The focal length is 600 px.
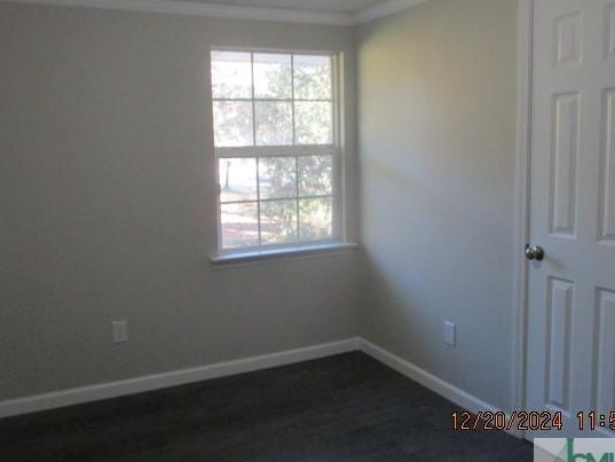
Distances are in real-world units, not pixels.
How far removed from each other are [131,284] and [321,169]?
141cm

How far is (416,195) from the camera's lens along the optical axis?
3.49 meters

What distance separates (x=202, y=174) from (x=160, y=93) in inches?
20.4

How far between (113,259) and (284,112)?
1.38 meters

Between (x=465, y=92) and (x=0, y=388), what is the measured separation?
2.89 m

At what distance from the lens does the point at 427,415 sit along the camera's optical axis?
10.4ft

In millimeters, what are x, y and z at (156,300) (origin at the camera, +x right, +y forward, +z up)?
(-887, 3556, -410)

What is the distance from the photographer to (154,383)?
3.58 m

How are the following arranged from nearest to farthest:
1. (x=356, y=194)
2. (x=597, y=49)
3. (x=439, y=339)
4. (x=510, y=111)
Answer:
(x=597, y=49) < (x=510, y=111) < (x=439, y=339) < (x=356, y=194)

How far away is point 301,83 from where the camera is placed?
387 cm

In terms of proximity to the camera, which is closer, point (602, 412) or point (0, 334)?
point (602, 412)

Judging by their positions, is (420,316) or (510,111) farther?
(420,316)

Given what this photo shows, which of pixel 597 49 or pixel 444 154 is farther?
pixel 444 154

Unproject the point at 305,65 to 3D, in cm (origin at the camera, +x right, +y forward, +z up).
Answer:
(-1, 389, 107)

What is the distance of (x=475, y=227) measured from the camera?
10.1 ft

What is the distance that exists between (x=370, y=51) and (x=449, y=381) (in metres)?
2.05

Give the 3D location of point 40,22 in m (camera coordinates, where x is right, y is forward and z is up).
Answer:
(-1.38, 3.12, 1.08)

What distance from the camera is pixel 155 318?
3.57 meters

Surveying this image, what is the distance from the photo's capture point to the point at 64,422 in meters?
3.19

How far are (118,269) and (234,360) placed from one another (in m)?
0.93

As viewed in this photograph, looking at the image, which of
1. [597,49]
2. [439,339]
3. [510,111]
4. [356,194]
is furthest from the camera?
[356,194]

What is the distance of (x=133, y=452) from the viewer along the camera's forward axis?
287 cm

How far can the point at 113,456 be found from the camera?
2.83 meters
